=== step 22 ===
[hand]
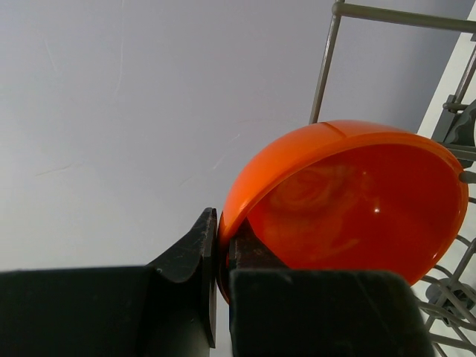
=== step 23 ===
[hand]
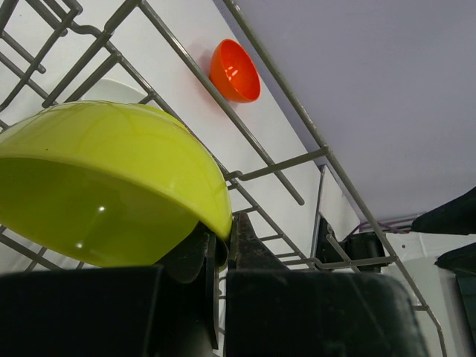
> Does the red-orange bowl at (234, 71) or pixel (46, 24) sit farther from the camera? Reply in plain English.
For the red-orange bowl at (234, 71) versus pixel (46, 24), the deeper object is the red-orange bowl at (234, 71).
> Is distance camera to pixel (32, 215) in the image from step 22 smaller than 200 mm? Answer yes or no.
No
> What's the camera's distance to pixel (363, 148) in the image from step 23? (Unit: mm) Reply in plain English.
Relative to the camera, pixel (363, 148) in the image from step 23 sits at a depth of 805 mm.
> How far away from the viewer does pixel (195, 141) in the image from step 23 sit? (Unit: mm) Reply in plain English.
Measured from the camera, pixel (195, 141) in the image from step 23 is 125 mm away.
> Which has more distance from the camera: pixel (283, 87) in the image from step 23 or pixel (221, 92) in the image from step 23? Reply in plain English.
Comparing pixel (283, 87) in the image from step 23 and pixel (221, 92) in the image from step 23, the more distant object is pixel (221, 92) in the image from step 23.
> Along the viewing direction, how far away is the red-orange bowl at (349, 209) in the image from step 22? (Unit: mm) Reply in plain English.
From where the picture was taken, the red-orange bowl at (349, 209) in the image from step 22 is about 168 mm away.
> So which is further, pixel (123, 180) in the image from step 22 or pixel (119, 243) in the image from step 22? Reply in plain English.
Between pixel (123, 180) in the image from step 22 and pixel (119, 243) in the image from step 22, the greater distance from the camera belongs to pixel (119, 243) in the image from step 22.
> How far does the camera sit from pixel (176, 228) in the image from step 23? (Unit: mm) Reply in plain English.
By my estimate, pixel (176, 228) in the image from step 23 is 170 mm from the camera.
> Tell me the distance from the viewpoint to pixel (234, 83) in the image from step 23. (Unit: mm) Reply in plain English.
The camera is separated from pixel (234, 83) in the image from step 23 by 535 mm.
